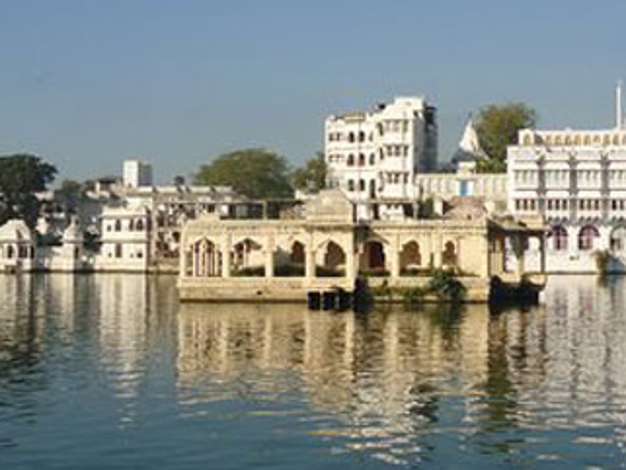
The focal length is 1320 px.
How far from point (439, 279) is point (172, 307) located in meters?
16.1

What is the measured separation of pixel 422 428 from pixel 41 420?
10.0 m

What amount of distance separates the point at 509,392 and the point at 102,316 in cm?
3727

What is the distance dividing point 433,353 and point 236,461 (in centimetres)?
2200

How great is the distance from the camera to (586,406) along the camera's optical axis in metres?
36.4

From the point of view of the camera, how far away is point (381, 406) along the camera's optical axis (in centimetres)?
3728

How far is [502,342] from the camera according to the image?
181 feet

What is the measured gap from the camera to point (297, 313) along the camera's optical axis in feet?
243

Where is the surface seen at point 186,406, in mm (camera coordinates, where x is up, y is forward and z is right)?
(-4765, 37944, -3465)

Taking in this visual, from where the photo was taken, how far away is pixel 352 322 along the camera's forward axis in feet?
218

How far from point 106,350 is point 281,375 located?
1162 cm

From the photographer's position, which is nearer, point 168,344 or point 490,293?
point 168,344

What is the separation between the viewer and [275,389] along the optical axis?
1631 inches

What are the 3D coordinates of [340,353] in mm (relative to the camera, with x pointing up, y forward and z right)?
(-4561, 51474, 1107)

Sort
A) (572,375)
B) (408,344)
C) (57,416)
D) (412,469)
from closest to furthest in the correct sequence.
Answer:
(412,469) < (57,416) < (572,375) < (408,344)

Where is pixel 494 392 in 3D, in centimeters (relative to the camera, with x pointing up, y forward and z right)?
(-470, 3941, 542)

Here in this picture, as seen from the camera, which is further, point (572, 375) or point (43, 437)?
point (572, 375)

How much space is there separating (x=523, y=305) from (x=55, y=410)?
4488 cm

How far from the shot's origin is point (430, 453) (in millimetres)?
30234

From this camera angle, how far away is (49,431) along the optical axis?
34.1 meters

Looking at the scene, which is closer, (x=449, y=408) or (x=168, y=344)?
(x=449, y=408)

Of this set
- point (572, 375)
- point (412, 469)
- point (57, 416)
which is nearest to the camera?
point (412, 469)

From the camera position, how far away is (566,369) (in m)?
45.1
